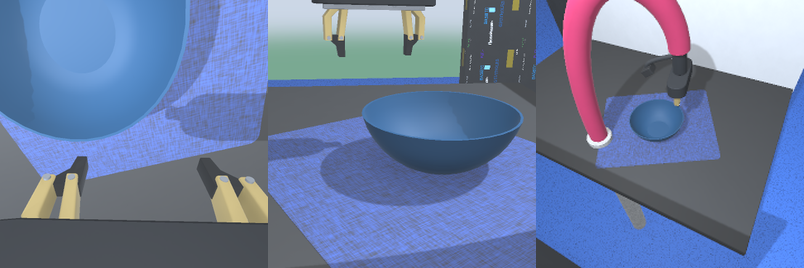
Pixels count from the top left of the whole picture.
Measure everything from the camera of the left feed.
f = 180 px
### I'm trying to figure out if the point at column 11, row 84 or the point at column 194, row 147 is closer to the camera. Which?
[A] the point at column 194, row 147 [B] the point at column 11, row 84
B

### Distance of the point at column 137, row 95 from camera < 9 cm?
[A] No [B] Yes
A

### farther from camera: the point at column 6, row 181 than the bowl near column 65, row 53?
[A] Yes [B] No
A

### So how far away from us is the point at column 223, row 37 in this picture?
[A] 13.1 cm [B] 20.6 cm
B

### What's the camera depth reading for the point at column 15, row 9?
[A] 16.3 cm [B] 23.6 cm
A

